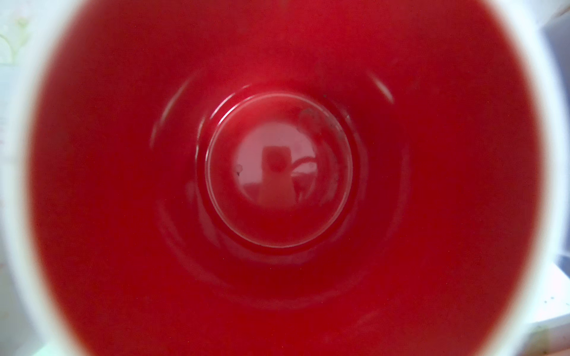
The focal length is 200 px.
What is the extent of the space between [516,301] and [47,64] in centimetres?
11.0

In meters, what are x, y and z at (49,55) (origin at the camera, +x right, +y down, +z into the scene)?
(-0.045, -0.021, 0.039)

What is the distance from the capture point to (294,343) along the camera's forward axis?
0.190 feet

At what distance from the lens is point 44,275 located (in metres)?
0.037

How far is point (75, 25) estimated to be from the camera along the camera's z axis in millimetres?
40

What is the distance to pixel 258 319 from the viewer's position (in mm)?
65

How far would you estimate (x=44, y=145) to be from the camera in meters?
0.041

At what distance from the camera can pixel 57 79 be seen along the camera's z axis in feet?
0.136

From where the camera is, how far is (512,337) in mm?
36

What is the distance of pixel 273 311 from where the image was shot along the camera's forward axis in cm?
6.9

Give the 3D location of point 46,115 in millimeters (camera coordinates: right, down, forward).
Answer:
(-47, -11, 41)

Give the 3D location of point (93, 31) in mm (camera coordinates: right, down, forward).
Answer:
(-39, -28, 42)

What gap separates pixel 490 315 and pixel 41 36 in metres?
0.096

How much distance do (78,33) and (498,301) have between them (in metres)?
0.093

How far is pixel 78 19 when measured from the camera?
0.040 meters

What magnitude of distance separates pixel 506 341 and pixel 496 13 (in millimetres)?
58
